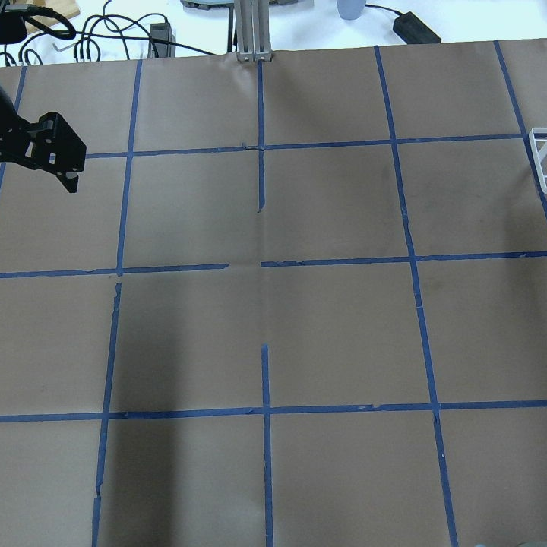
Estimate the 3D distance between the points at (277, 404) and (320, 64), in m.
0.670
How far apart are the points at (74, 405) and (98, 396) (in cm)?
3.8
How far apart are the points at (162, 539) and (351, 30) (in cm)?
108.9
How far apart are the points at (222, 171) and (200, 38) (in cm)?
43.9
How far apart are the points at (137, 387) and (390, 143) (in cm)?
61.6
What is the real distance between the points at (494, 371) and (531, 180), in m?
0.352
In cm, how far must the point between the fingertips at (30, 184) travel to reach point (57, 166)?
7.4
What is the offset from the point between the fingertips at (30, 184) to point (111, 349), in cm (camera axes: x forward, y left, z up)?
27.7, -1.2, -21.5
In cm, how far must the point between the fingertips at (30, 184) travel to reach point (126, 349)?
35.1
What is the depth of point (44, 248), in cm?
91.9
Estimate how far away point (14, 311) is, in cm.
87.2
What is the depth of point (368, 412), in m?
0.774
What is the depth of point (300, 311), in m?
0.845
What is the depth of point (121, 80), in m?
1.071
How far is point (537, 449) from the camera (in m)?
0.744
